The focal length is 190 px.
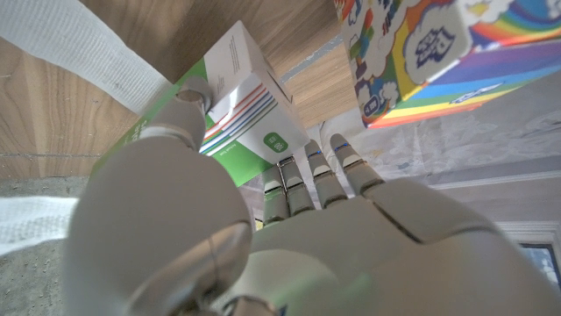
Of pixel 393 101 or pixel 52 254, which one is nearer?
pixel 393 101

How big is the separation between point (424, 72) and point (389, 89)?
0.024m

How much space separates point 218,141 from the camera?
0.125 metres

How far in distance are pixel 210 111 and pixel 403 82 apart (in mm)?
104

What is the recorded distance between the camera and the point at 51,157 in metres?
0.414

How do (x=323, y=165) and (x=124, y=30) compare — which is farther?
(x=124, y=30)

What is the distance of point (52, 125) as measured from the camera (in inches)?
11.75

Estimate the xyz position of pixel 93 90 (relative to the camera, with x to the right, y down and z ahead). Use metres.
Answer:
(-0.228, -0.082, 0.244)

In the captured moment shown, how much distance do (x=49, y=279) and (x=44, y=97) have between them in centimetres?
53.6

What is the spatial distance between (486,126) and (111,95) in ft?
1.884

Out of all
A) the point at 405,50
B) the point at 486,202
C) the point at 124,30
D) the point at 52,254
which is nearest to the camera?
the point at 405,50

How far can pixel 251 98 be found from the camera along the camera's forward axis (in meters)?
0.109

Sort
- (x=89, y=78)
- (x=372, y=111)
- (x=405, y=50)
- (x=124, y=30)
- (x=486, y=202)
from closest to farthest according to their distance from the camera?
1. (x=405, y=50)
2. (x=372, y=111)
3. (x=124, y=30)
4. (x=89, y=78)
5. (x=486, y=202)

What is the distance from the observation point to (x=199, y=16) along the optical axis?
0.177 meters

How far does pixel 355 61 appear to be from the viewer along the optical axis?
0.144m

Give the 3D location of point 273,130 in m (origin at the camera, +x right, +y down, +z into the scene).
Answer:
(-0.002, -0.019, 0.128)

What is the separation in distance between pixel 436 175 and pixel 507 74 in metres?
0.355

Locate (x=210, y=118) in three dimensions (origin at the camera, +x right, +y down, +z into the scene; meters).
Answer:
(-0.038, -0.023, 0.113)

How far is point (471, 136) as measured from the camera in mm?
346

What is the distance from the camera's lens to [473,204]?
0.339 m

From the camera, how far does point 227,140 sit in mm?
127

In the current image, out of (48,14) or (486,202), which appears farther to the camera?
(486,202)

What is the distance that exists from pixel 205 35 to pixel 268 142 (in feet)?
0.459
